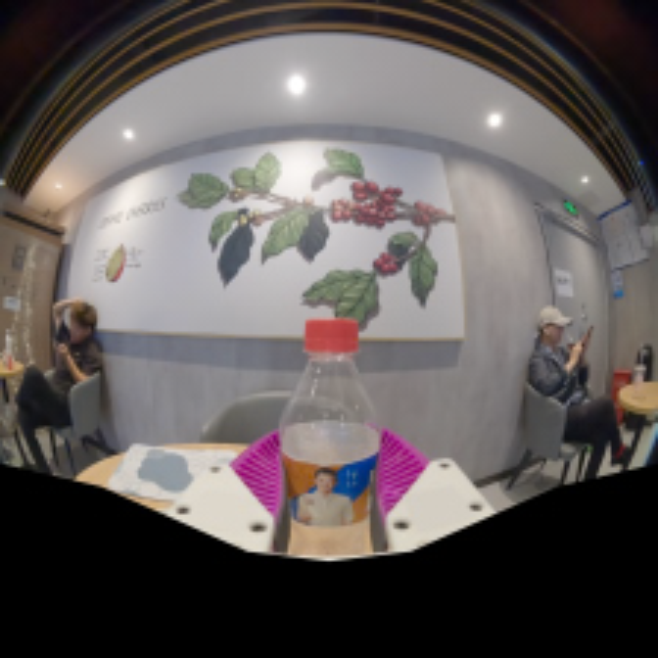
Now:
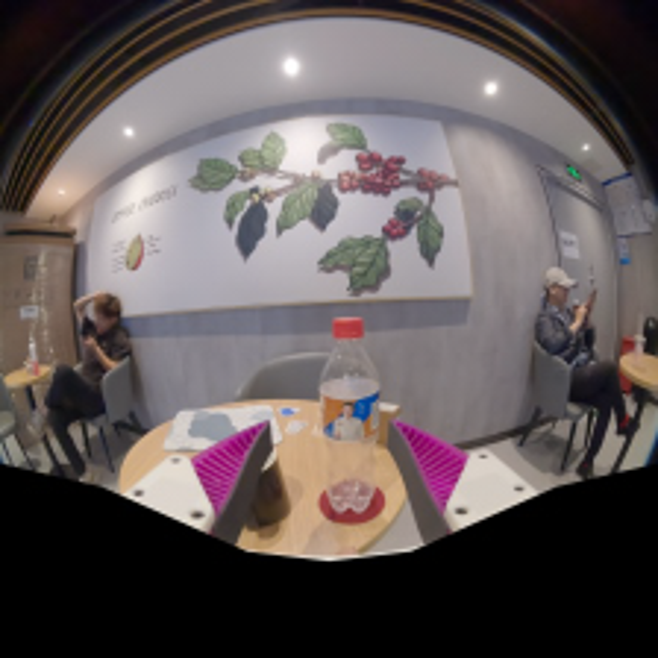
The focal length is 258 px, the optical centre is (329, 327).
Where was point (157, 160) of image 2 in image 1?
[151, 168]
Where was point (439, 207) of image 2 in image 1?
[433, 243]
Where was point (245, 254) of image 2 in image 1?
[226, 278]
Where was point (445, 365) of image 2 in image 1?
[432, 410]
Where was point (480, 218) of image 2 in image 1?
[475, 256]
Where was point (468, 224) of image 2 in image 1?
[463, 262]
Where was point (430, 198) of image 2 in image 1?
[425, 233]
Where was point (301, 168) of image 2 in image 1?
[293, 193]
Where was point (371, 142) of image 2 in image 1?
[368, 171]
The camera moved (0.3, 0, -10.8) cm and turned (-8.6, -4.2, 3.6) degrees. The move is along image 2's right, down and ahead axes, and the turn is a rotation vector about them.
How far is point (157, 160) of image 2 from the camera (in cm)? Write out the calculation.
In image 1: (151, 168)
Lens distortion: too large to triangulate
Estimated depth ~ 130.1 cm
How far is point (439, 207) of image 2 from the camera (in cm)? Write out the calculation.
In image 1: (433, 243)
Lens distortion: too large to triangulate
Estimated depth ~ 126.4 cm
